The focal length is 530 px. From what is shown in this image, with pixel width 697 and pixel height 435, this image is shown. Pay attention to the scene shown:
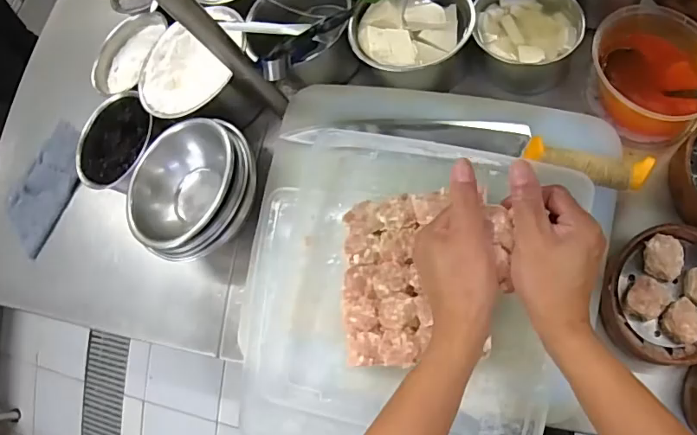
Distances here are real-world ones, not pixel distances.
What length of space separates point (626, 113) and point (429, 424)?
1.419ft

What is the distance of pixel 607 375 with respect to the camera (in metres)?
0.340

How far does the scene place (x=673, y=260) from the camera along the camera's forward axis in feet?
1.475

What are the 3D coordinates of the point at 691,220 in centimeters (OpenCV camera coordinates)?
(35.3, -1.5, 47.8)

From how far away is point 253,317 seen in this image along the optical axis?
0.599m

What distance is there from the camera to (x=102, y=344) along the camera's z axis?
5.429ft

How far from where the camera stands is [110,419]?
158.7 centimetres

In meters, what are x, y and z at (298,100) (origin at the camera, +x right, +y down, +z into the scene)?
(-0.065, -0.146, 0.652)

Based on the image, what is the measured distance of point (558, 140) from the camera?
0.543 metres

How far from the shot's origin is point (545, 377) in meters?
0.493

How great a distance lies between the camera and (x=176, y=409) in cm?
150.7

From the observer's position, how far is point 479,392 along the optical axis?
1.675 feet

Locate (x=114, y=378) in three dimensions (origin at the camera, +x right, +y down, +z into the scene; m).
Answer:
(-0.811, 0.482, 1.624)

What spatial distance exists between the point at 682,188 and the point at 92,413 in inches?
71.73
